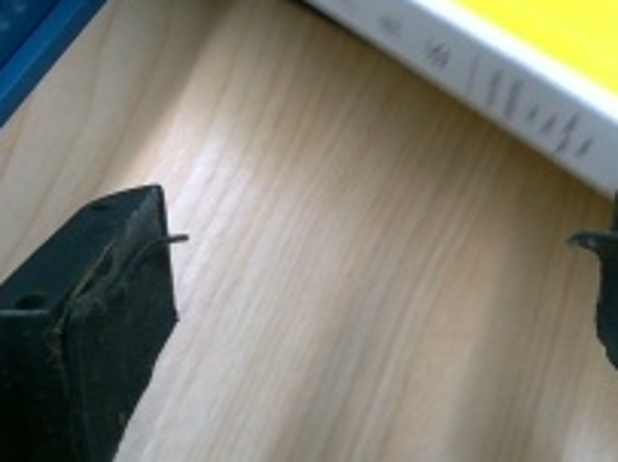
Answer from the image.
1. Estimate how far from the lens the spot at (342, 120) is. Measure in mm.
163 millimeters
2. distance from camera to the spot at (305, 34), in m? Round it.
0.18 meters
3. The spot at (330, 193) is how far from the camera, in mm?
153 millimeters
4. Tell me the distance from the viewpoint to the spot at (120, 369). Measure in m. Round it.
0.08 meters
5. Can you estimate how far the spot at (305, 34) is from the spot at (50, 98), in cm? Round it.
7 centimeters
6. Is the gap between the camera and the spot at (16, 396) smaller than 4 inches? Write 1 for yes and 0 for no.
1
